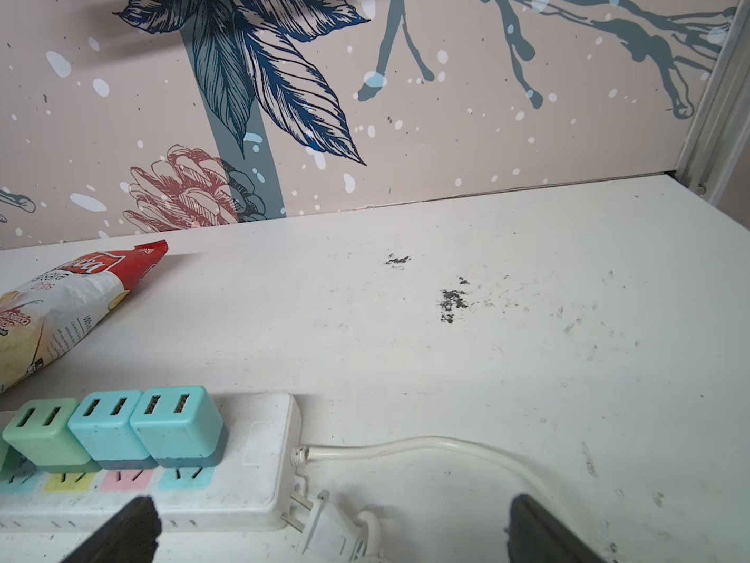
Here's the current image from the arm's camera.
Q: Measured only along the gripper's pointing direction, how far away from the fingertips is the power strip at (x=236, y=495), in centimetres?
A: The power strip at (x=236, y=495): 8 centimetres.
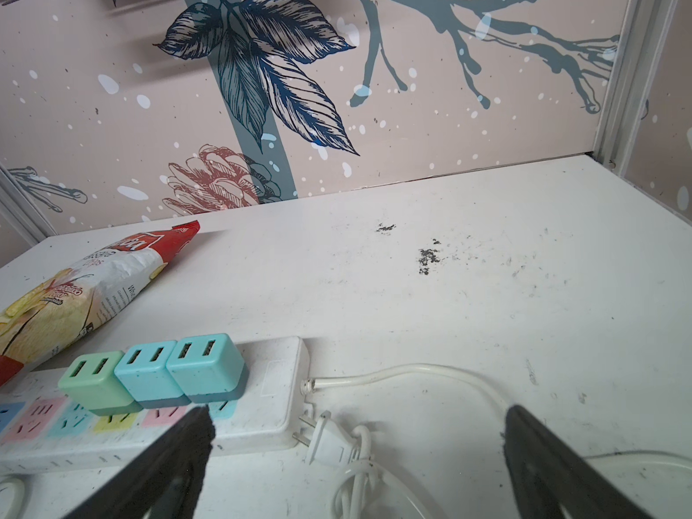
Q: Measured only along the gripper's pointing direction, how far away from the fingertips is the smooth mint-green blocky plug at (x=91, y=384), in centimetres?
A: The smooth mint-green blocky plug at (x=91, y=384): 9 centimetres.
